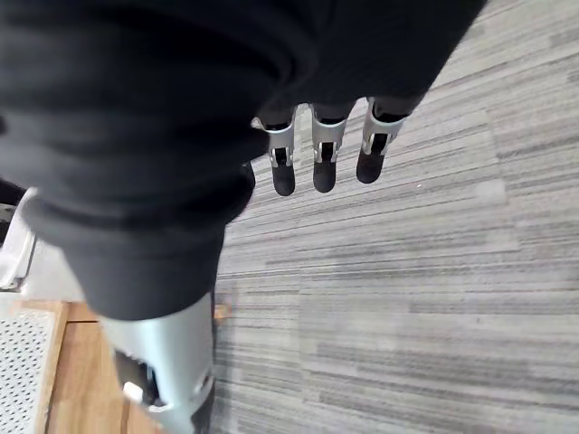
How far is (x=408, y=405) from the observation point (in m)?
0.539

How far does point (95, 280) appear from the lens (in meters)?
0.068

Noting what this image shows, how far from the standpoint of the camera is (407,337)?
56.2cm

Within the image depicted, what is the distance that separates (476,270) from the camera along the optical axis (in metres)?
0.525

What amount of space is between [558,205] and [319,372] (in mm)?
546

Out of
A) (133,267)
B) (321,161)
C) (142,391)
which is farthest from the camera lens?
(321,161)

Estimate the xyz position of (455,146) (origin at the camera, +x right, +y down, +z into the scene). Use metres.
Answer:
(0.369, -0.174, 0.588)

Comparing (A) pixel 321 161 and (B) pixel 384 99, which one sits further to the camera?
(A) pixel 321 161

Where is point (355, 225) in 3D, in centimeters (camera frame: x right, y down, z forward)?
(18.7, -1.2, 67.4)

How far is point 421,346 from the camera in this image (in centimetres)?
54.7

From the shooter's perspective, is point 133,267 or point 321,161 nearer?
point 133,267

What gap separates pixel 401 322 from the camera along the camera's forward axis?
574mm

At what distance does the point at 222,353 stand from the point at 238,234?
1.131 feet

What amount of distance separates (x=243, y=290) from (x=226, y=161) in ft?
2.573

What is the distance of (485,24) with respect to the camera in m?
0.602

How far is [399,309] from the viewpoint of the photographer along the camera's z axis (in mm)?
581

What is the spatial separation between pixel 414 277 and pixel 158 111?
62.0 centimetres

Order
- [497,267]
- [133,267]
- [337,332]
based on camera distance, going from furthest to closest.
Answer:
[337,332] → [497,267] → [133,267]

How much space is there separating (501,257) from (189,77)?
2.049 feet

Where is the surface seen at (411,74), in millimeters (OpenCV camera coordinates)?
(39, -45, 82)

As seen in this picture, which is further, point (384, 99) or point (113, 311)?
point (384, 99)

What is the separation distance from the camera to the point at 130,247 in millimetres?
62

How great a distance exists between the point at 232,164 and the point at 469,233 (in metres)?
0.611
